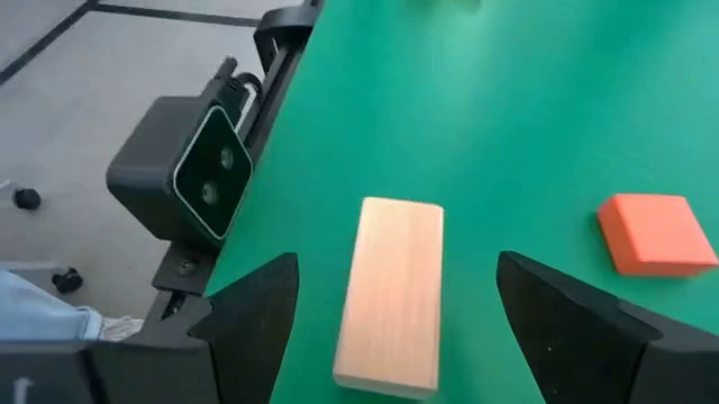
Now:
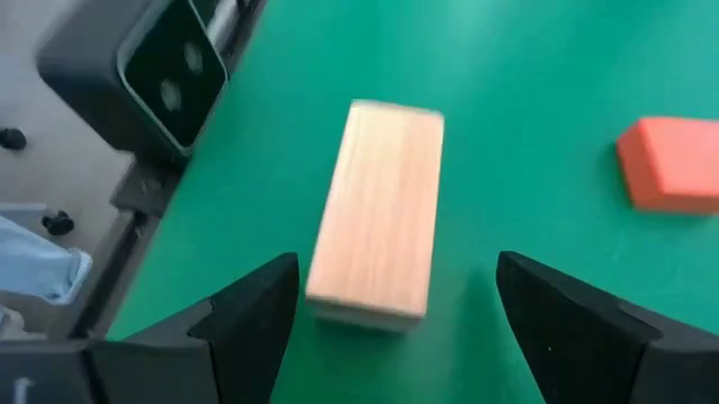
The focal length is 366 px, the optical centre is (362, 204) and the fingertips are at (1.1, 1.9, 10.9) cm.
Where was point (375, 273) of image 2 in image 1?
[391, 350]
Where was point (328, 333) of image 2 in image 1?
[348, 395]
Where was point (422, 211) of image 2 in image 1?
[429, 292]
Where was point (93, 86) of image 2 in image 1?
[149, 193]
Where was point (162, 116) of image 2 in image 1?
[202, 212]
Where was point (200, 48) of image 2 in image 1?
[232, 149]
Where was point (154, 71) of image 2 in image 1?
[197, 175]
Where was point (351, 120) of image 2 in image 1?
[364, 215]
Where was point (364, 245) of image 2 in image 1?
[381, 323]
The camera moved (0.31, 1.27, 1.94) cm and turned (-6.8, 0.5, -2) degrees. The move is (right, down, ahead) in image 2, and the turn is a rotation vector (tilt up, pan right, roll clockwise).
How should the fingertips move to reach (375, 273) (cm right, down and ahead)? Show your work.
Same point in image 1: (391, 350)
Lens distortion: small
Without the rotation = (391, 350) rotated by (6.8, -0.5, 2) degrees = (383, 302)
Parallax in y = 302 - 273 = 29 px
Pixels from centre = 302 - 204 = 98 px
Depth = (focal length * move down - pixels from centre * move ahead) / parallax = (366 * 1.27 - 98 * 1.94) / 29 = (464.82 - 190.12) / 29 = 274.7 / 29 = 9.5 cm
Right of the camera = (x - centre x) * depth / focal length = (375 - 362) * 9.5 / 366 = 0.3 cm
Down from the camera = (y - centre y) * depth / focal length = (273 - 204) * 9.5 / 366 = 1.8 cm
From the fingertips = (right, down, depth) - fingertips = (0.3, 1.8, 9.5) - (1.1, 1.9, 10.9) = (-0.8, -0.1, -1.4) cm
Between the fingers? yes
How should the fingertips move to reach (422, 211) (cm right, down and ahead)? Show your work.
Same point in image 1: (429, 292)
Lens distortion: small
Without the rotation = (429, 292) rotated by (6.8, -0.5, 2) degrees = (422, 249)
Parallax in y = 249 - 211 = 38 px
Pixels from centre = 249 - 204 = 45 px
Depth = (focal length * move down - pixels from centre * move ahead) / parallax = (366 * 1.27 - 45 * 1.94) / 38 = (464.82 - 87.3) / 38 = 377.52 / 38 = 9.9 cm
Right of the camera = (x - centre x) * depth / focal length = (422 - 362) * 9.9 / 366 = 1.6 cm
Down from the camera = (y - centre y) * depth / focal length = (211 - 204) * 9.9 / 366 = 0.2 cm
From the fingertips = (right, down, depth) - fingertips = (1.6, 0.2, 9.9) - (1.1, 1.9, 10.9) = (0.5, -1.7, -1.0) cm
Between the fingers? no
